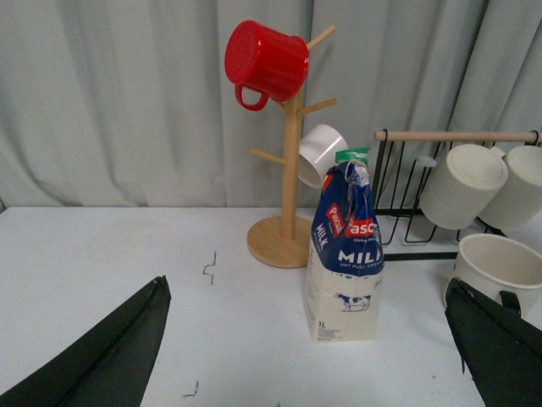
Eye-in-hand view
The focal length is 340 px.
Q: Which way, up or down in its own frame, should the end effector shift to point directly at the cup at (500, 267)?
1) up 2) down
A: 2)
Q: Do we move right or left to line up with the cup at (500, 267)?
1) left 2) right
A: 2)
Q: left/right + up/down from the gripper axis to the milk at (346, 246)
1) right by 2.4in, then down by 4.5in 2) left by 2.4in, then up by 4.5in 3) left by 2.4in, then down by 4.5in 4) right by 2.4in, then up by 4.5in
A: 1)
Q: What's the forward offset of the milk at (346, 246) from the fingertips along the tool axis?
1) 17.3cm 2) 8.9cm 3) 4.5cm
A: 1)
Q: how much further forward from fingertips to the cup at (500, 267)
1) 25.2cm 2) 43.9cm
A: 1)
